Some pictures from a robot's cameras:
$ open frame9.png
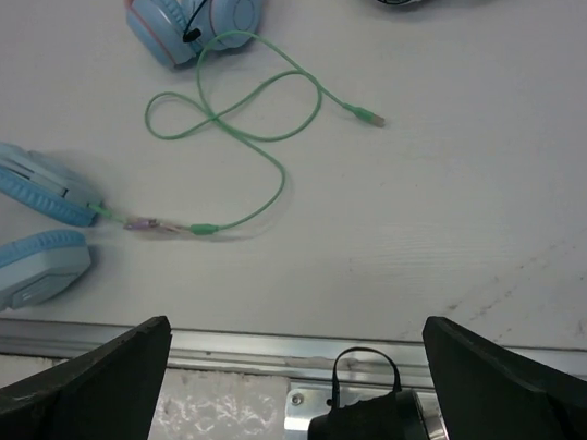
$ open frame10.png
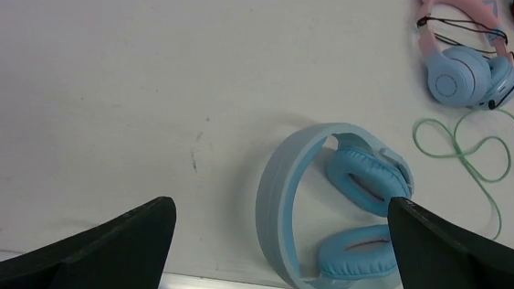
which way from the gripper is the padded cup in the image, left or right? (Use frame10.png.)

right

